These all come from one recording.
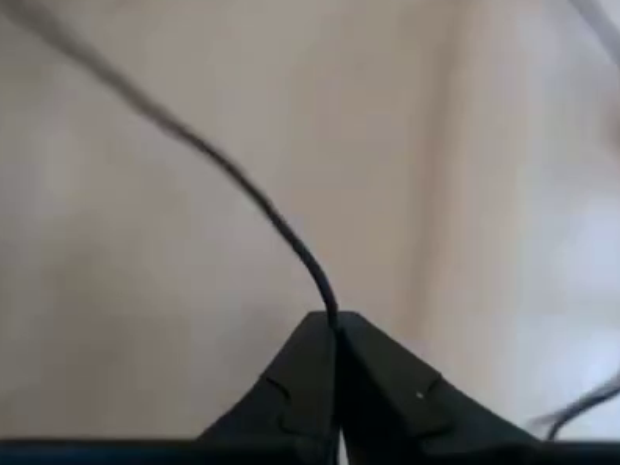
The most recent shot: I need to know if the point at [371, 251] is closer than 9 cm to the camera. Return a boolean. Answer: false
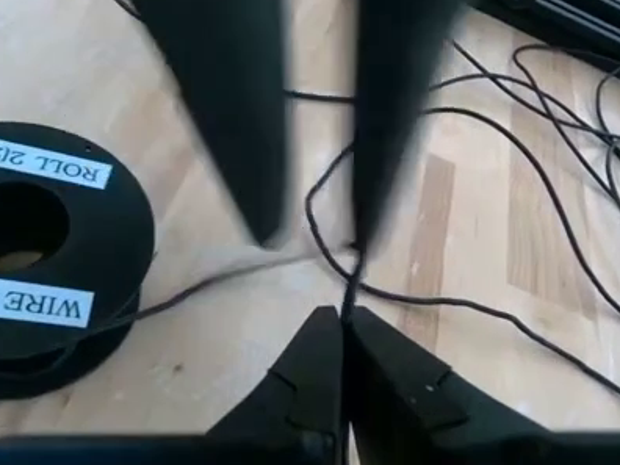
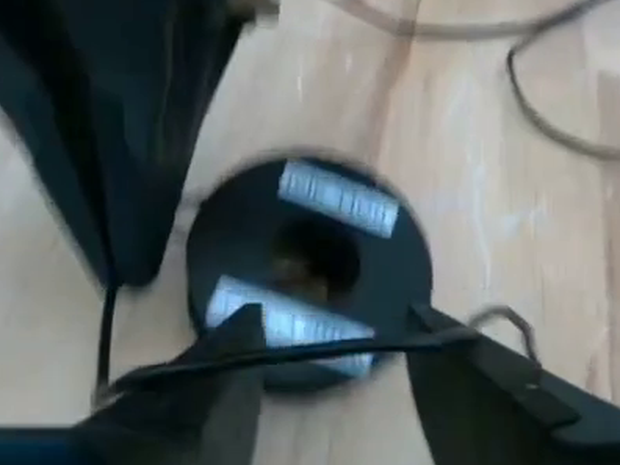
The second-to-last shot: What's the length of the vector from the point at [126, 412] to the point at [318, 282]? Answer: approximately 7.7 cm
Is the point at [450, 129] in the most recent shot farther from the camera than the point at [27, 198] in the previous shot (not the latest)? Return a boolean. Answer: true
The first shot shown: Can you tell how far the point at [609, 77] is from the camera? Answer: approximately 19.5 cm
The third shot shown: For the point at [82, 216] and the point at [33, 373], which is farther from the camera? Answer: the point at [33, 373]
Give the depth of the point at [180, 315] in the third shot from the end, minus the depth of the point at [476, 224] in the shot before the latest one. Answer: -11.6 cm
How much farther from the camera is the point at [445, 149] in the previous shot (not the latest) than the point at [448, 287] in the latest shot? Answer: 7.0 cm
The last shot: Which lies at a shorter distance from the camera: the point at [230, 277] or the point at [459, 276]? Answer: the point at [230, 277]
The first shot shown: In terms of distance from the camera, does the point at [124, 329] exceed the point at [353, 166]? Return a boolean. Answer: false
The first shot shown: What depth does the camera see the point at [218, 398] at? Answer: approximately 11.3 cm
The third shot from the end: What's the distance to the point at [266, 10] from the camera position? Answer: approximately 12.6 cm
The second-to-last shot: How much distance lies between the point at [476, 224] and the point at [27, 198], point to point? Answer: approximately 17.6 cm
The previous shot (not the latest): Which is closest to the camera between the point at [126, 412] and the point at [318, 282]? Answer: the point at [126, 412]
